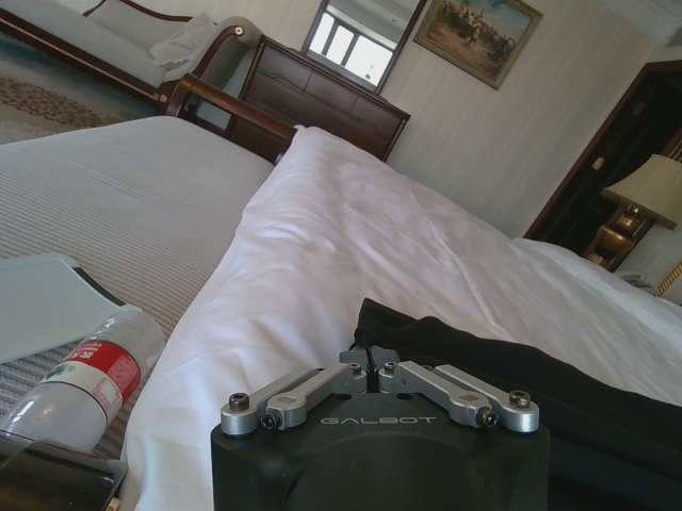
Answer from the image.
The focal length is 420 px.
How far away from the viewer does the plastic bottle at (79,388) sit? about 315 millimeters
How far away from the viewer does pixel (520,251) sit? about 1296 millimeters
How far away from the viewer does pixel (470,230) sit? about 1144 millimeters
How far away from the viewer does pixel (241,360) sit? about 273 millimeters
